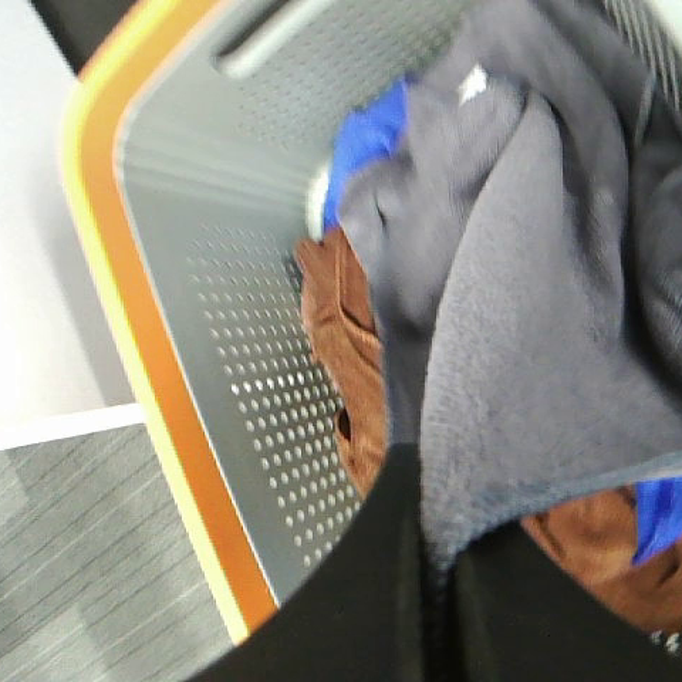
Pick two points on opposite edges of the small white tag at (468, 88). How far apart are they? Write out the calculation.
True size ~ 1.7 cm
Endpoints: (459, 98), (485, 72)
Size in pixels = sqrt((485 - 459)**2 + (98 - 72)**2) = 37 px
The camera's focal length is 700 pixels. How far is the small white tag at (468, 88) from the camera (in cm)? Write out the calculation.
Depth = focal length * true size / size in pixels = 700 * 1.7 / 37 = 32.2 cm
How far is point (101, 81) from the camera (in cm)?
30.6
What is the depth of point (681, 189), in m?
0.30
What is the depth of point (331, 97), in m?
0.41
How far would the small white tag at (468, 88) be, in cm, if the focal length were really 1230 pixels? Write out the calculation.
Depth = focal length * true size / size in pixels = 1230 * 1.7 / 37 = 56.5 cm
